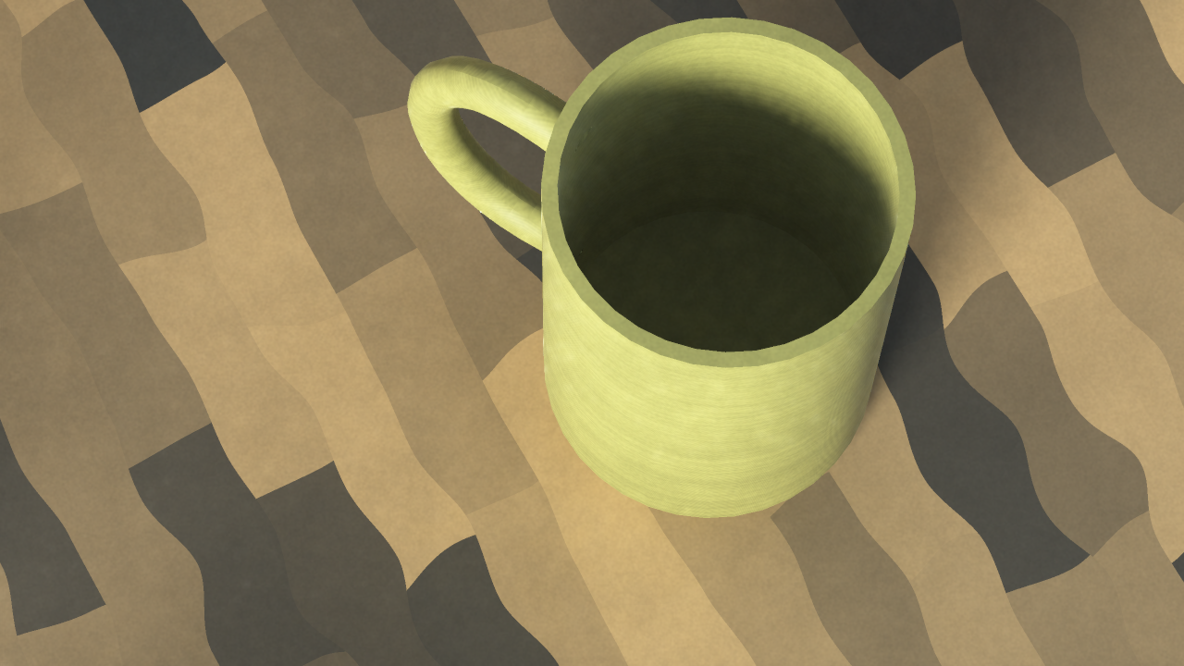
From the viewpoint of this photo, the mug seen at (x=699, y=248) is 79 cm away.
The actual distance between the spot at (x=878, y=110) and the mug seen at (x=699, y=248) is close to 10 cm.
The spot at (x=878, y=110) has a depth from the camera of 70 cm.
